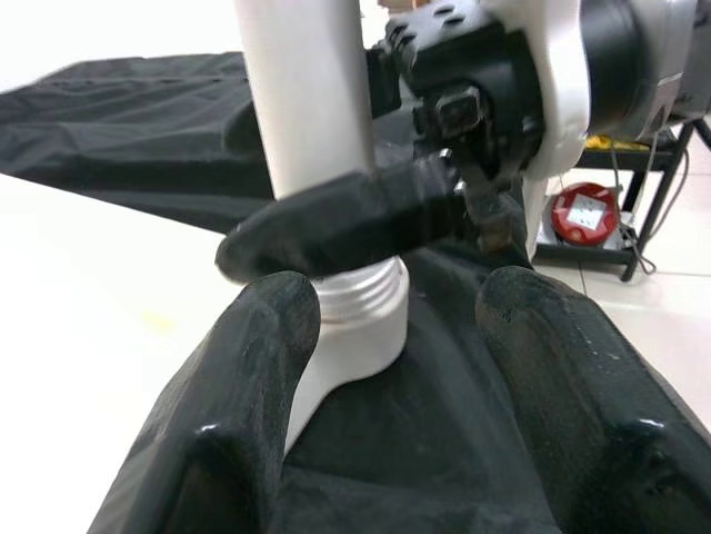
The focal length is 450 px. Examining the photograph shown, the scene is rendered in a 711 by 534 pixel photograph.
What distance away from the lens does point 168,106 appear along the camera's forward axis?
0.436 meters

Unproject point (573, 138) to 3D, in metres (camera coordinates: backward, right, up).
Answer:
(-0.130, 0.061, 0.037)

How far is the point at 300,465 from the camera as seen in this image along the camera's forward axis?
6.08 inches

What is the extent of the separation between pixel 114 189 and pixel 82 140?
66 mm

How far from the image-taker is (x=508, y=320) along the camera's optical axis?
3.32 inches

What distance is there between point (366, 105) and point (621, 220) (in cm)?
109.6

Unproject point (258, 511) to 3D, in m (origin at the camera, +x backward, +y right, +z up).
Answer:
(-0.064, -0.015, -0.035)

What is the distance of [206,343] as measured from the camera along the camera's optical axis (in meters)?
0.071

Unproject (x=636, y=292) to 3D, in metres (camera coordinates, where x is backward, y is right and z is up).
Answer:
(-1.042, 0.631, -0.058)

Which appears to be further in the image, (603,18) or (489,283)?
(603,18)

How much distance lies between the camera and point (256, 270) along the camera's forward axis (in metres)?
0.139

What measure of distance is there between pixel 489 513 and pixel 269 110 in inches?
5.55

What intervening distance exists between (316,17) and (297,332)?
0.099 meters

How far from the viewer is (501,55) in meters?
0.121

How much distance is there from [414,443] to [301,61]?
5.07 inches

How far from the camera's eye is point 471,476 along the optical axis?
14.3 cm

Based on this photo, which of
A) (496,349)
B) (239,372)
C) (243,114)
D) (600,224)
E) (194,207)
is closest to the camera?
(239,372)

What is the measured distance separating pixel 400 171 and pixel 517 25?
4.9cm

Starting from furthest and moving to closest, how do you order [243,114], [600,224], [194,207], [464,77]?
[600,224] → [194,207] → [243,114] → [464,77]

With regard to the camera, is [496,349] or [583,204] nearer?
[496,349]

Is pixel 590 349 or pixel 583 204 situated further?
pixel 583 204

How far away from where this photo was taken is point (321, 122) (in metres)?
0.139

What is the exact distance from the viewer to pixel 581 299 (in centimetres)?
7.5
